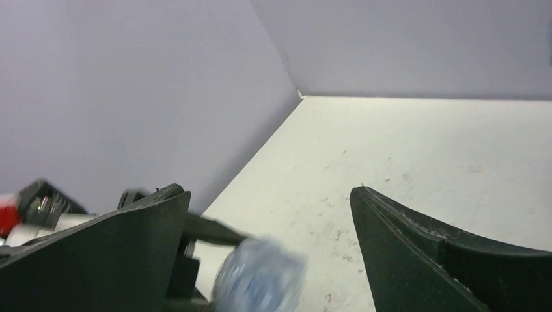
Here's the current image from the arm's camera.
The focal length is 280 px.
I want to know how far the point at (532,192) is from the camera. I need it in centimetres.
About 45.8 centimetres.
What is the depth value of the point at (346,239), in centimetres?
About 55.9 centimetres.
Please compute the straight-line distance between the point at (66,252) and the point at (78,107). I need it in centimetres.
About 70.4 centimetres.
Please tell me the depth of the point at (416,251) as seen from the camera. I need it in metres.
About 0.083 metres.
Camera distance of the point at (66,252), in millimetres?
About 65 millimetres.
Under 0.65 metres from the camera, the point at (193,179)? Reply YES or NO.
NO.
